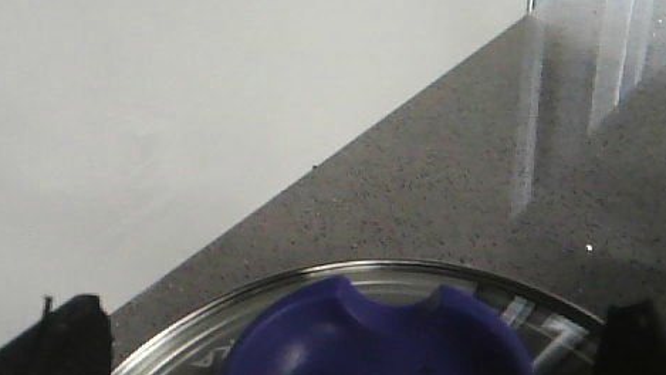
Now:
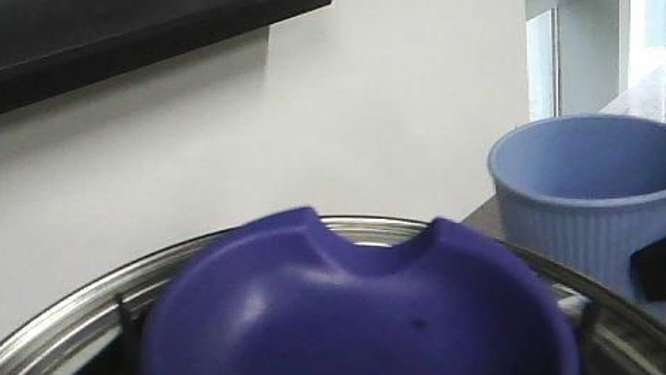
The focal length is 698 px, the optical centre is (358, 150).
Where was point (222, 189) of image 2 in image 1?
out of view
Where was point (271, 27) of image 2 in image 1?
out of view
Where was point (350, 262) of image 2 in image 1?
moved
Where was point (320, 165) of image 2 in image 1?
out of view
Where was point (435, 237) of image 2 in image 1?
moved
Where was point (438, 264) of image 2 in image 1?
moved
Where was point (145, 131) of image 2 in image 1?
out of view
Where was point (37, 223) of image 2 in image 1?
out of view
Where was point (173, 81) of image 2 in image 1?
out of view
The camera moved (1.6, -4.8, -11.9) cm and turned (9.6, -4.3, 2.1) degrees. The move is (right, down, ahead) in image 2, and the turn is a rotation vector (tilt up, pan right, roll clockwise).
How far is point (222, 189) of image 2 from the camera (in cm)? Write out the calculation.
Same point in image 1: out of view, so can't triangulate
Depth ≈ 51.9 cm
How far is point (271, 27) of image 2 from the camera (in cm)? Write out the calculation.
Same point in image 1: out of view, so can't triangulate
Depth ≈ 52.6 cm
